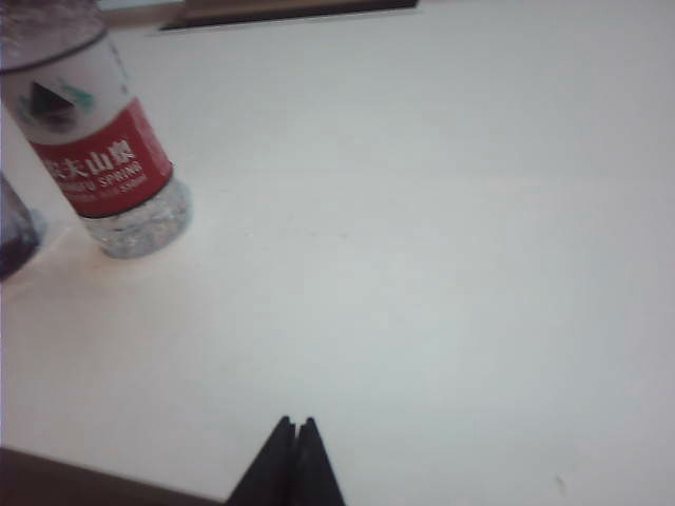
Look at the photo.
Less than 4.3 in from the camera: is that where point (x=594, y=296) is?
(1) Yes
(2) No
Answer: 2
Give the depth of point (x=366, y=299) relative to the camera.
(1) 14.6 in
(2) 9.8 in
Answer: 2
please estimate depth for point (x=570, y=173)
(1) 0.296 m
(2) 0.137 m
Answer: 1
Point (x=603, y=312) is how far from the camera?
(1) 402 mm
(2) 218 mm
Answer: 2
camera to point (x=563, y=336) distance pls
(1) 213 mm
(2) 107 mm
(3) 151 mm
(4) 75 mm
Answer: 1
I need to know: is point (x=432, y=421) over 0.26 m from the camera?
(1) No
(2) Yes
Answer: 1
